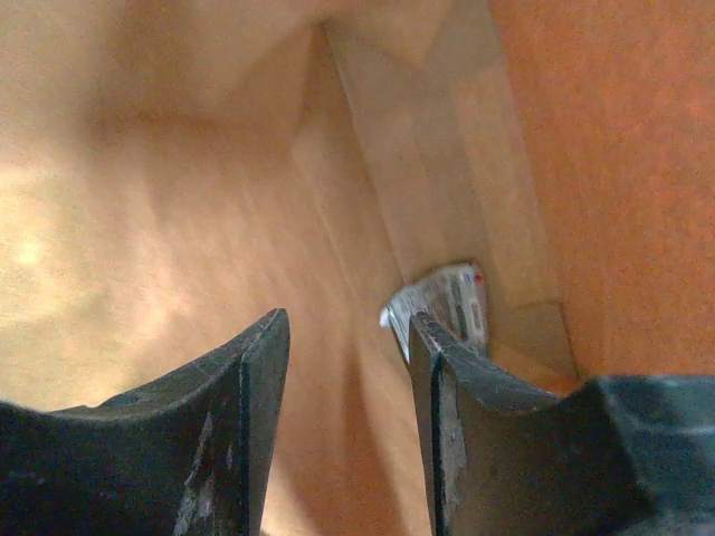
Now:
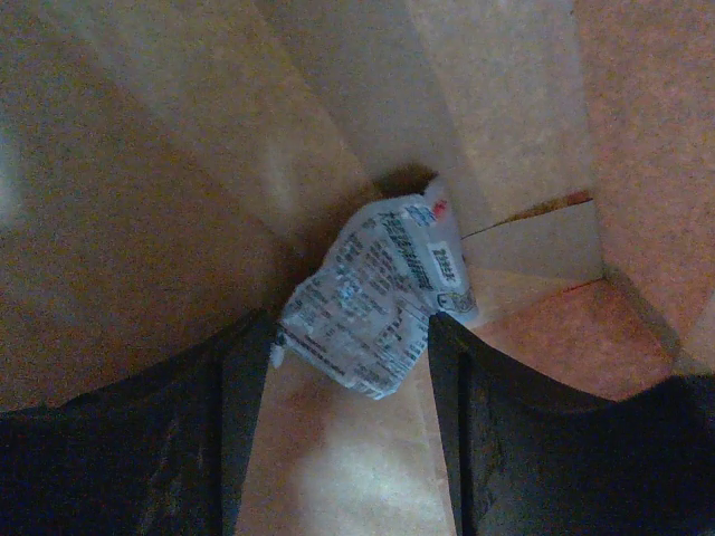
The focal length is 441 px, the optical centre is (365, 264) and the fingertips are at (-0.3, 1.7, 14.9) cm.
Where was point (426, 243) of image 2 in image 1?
[468, 298]
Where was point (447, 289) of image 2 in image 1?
[475, 338]
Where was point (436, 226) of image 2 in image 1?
[474, 286]
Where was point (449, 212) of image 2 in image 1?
[482, 284]
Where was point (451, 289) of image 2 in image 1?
[478, 338]
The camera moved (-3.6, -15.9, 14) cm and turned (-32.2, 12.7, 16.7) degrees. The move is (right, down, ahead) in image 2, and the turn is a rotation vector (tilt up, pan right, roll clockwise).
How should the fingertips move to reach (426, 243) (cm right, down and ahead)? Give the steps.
In image 1: (468, 298)
Lens distortion: small
Corrected for the turn = (468, 298) rotated by (32.2, -12.7, -16.7) degrees = (341, 16)
Disparity in y = 16 - 243 = -227 px
Pixels from centre = 16 - 264 = -248 px
Depth = (focal length · move down - pixels from centre · move ahead) / disparity = (441 · (-15.9) - (-248) · 14) / (-227) = (-7011.9 - (-3472)) / (-227) = -3539.9 / (-227) = 15.6 cm
Right of the camera = (x - centre x) · depth / focal length = (426 - 365) · 15.6 / 441 = 2.2 cm
Down from the camera = (y - centre y) · depth / focal length = (243 - 264) · 15.6 / 441 = -0.7 cm
Offset = (right, down, depth) - fingertips = (2.2, -0.7, 15.6) - (-0.3, 1.7, 14.9) = (2.5, -2.4, 0.7) cm
Between the fingers? no
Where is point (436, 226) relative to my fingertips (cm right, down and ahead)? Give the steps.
In image 1: (474, 286)
Lens distortion: small
Corrected for the turn = (474, 286) rotated by (32.2, -12.7, -16.7) degrees = (344, -1)
Disparity in y = -1 - 226 = -227 px
Pixels from centre = -1 - 264 = -265 px
Depth = (focal length · move down - pixels from centre · move ahead) / disparity = (441 · (-15.9) - (-265) · 14) / (-227) = (-7011.9 - (-3710)) / (-227) = -3301.9 / (-227) = 14.5 cm
Right of the camera = (x - centre x) · depth / focal length = (436 - 365) · 14.5 / 441 = 2.3 cm
Down from the camera = (y - centre y) · depth / focal length = (226 - 264) · 14.5 / 441 = -1.2 cm
Offset = (right, down, depth) - fingertips = (2.3, -1.2, 14.5) - (-0.3, 1.7, 14.9) = (2.6, -2.9, -0.4) cm
Between the fingers? no
